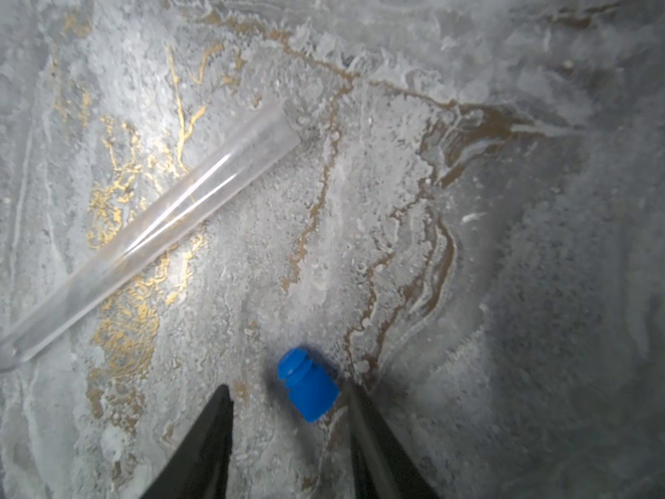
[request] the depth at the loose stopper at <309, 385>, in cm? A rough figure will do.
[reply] Approximately 10 centimeters.
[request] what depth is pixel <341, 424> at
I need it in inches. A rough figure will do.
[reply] Approximately 4 inches.
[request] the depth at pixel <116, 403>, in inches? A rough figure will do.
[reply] Approximately 4 inches.
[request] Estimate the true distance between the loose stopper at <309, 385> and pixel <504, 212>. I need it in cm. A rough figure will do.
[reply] Approximately 9 centimeters.
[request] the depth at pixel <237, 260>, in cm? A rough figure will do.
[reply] Approximately 10 centimeters.
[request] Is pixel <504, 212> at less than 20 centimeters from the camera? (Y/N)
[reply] Y.
